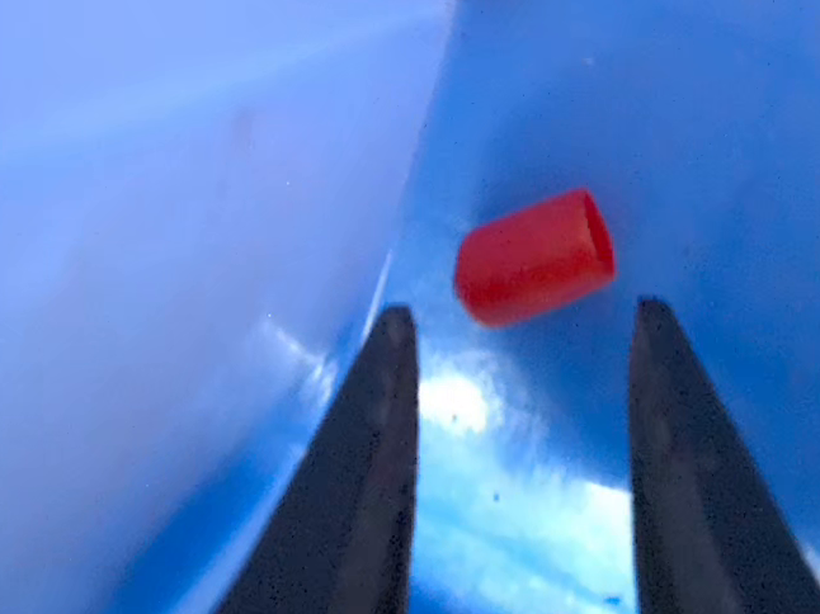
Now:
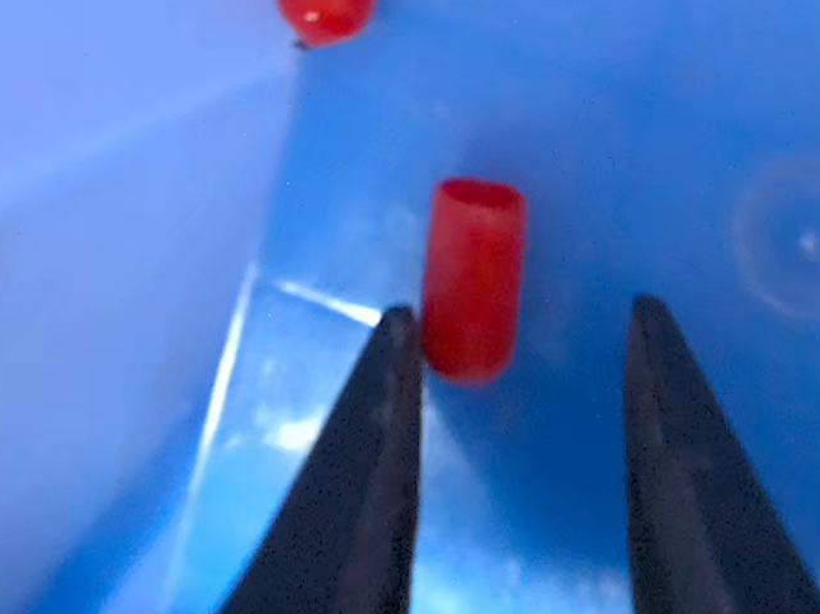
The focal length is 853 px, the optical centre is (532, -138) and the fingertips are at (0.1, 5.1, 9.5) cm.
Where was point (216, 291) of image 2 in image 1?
[378, 211]
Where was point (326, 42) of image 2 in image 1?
out of view
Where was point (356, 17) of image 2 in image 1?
out of view
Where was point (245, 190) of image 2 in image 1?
[407, 122]
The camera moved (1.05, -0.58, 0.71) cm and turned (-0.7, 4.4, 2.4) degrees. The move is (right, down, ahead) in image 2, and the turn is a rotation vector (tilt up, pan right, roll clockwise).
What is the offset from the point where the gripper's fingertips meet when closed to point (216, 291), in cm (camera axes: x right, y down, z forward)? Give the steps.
In image 1: (378, 211)
Lens distortion: small
Corrected for the turn = (378, 211) rotated by (0.7, -4.4, -2.4) degrees = (325, 212)
Parallax in x = 325 - 216 = 109 px
Pixels from centre = 325 - 532 = -207 px
Depth = (focal length * move right - pixels from centre * move ahead) / parallax = (853 * 1.05 - (-207) * 0.71) / 109 = (895.65 - (-146.97)) / 109 = 1042.62 / 109 = 9.6 cm
Right of the camera: about -3.5 cm
Down from the camera: about 4.5 cm
Offset = (right, down, depth) - fingertips = (-3.5, 4.5, 9.6) - (0.1, 5.1, 9.5) = (-3.6, -0.6, 0.1) cm
Between the fingers? maybe
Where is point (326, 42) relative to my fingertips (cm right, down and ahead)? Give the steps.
In image 1: out of view, so can't triangulate
Estimated depth: about 9.8 cm
Right of the camera: about -2.4 cm
Down from the camera: about 1.9 cm
Offset = (right, down, depth) - fingertips = (-2.4, 1.9, 9.8) - (0.1, 5.1, 9.5) = (-2.5, -3.2, 0.3) cm
Between the fingers? no
